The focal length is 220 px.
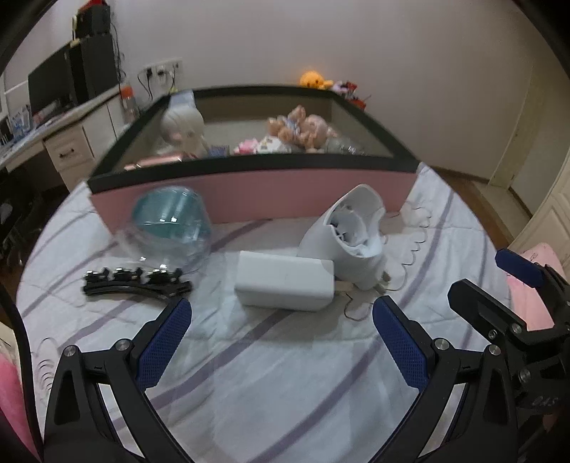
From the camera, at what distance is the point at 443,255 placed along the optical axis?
0.510 feet

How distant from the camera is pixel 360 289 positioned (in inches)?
5.27

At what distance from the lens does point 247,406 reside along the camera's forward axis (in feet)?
0.28

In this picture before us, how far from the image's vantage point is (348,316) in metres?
0.12

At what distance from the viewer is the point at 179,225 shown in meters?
0.11

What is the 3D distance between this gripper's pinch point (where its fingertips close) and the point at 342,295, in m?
0.04

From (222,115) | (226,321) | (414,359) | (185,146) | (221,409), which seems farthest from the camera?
(222,115)

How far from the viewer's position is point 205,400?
85 mm

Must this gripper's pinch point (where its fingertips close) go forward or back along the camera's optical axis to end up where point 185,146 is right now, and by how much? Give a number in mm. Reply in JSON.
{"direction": "forward", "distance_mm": 43}

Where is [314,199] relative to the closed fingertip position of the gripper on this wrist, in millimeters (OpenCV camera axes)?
(26, -61, 33)

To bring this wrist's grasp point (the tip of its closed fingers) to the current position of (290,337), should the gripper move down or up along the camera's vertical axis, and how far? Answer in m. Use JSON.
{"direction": "down", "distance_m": 0.023}

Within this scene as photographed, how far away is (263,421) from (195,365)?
47mm

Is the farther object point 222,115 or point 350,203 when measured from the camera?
point 222,115

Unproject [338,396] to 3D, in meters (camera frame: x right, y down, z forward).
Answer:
(0.031, 0.086, 0.090)

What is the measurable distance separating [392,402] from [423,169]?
0.935 feet

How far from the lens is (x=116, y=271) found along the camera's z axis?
118 mm

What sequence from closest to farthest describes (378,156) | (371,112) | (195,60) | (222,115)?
(378,156) → (222,115) → (195,60) → (371,112)

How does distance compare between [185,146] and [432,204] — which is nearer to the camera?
[185,146]

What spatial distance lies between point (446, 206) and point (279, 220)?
0.20 meters

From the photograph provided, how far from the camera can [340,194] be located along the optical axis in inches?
6.41

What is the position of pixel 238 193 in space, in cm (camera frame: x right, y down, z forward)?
(-2.8, -2.8, 14.7)

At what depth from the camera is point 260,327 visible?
11.6 centimetres

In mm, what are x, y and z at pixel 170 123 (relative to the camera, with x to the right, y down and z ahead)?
(-97, -98, 159)

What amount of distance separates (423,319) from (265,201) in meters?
0.14

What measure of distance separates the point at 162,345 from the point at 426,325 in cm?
15.5

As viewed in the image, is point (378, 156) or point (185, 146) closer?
point (378, 156)

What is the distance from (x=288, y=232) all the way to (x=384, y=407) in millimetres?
137
